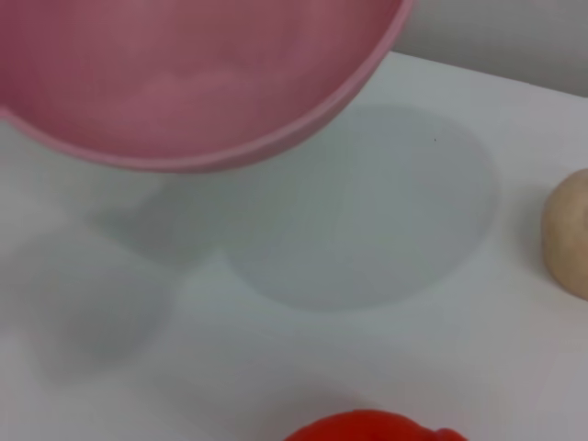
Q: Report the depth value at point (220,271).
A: 279 mm
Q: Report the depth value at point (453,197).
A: 300 mm
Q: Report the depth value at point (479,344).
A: 242 mm
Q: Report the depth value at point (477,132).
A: 333 mm
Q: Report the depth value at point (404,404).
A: 227 mm
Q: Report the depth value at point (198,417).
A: 229 mm
